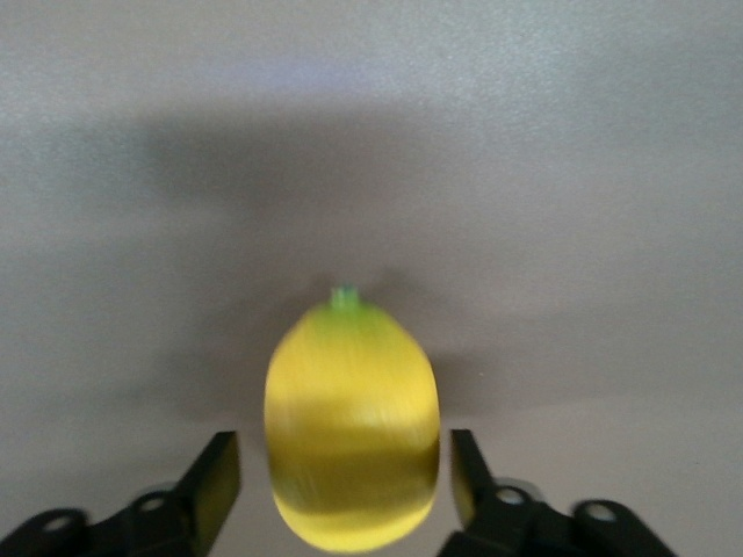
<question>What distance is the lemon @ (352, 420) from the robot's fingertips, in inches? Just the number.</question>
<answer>1.6</answer>
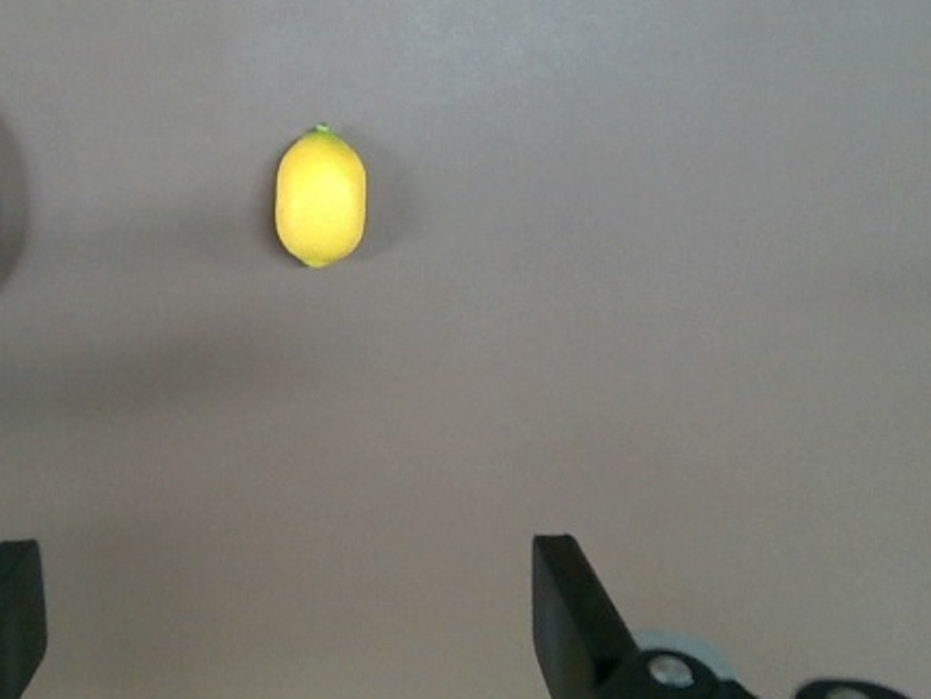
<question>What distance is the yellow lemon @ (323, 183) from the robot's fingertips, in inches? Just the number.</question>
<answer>14.8</answer>
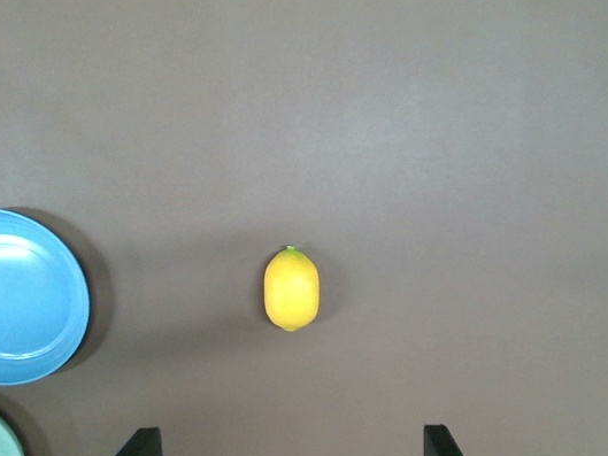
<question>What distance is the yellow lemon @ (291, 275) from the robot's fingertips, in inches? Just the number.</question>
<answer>12.0</answer>
